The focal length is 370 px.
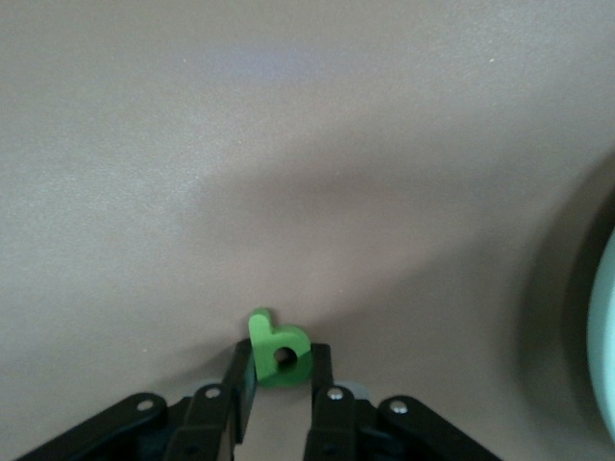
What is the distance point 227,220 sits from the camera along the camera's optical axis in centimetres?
15.1

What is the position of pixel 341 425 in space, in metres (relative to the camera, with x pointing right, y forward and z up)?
(0.009, 0.100, -0.052)

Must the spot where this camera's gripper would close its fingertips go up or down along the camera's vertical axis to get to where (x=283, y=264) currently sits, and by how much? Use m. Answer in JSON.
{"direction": "up", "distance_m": 0.046}

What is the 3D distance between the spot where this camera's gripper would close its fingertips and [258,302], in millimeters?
33

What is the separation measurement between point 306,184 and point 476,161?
0.231 feet

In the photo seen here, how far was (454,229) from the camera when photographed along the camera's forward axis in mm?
155

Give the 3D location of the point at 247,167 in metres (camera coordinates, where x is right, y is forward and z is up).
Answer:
(-0.025, 0.149, 0.026)

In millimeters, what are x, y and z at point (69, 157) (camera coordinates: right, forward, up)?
(-94, 145, 29)

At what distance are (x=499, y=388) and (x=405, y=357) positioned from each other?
46mm

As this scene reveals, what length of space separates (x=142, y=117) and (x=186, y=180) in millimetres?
29

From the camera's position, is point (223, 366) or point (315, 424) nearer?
point (315, 424)

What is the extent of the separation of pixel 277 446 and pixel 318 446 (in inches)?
3.60

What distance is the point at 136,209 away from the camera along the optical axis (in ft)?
0.488

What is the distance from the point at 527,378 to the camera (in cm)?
16.5

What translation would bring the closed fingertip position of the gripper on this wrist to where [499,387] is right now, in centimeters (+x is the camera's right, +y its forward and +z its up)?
(9.6, 0.2, -1.0)

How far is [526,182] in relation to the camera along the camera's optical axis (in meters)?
0.154

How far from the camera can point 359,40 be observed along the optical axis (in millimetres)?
144

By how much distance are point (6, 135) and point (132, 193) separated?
0.169 ft

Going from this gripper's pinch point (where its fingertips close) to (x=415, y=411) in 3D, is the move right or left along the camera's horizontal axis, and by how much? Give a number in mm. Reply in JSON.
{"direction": "right", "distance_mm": 41}

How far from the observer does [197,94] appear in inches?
5.66

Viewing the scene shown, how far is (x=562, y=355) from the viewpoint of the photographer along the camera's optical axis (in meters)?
0.164

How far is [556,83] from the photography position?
0.489 feet

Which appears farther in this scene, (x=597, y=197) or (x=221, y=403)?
(x=597, y=197)

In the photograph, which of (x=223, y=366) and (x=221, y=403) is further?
(x=223, y=366)

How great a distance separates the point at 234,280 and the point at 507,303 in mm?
118
